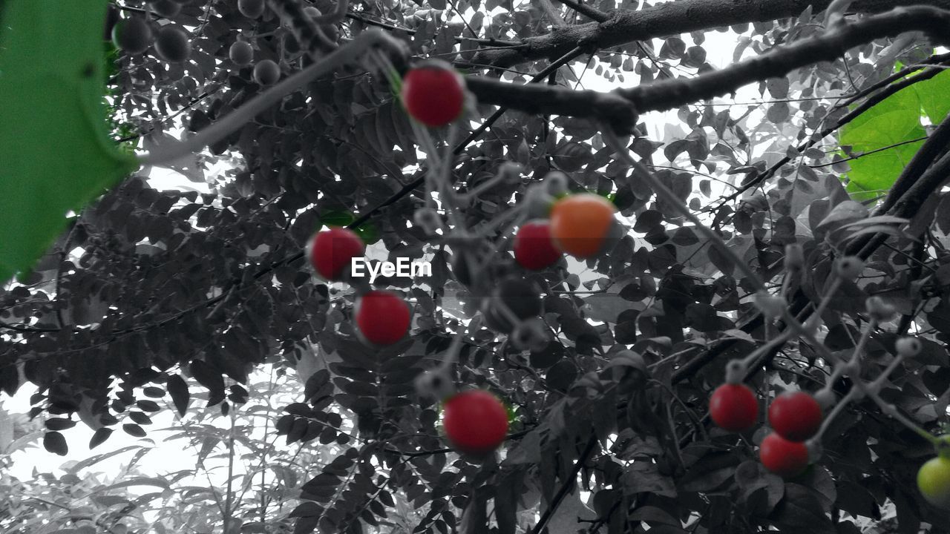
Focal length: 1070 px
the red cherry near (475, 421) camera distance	0.17 meters
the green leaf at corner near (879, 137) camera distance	0.43 meters
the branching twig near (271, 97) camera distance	0.16 meters
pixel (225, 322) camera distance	0.36 meters
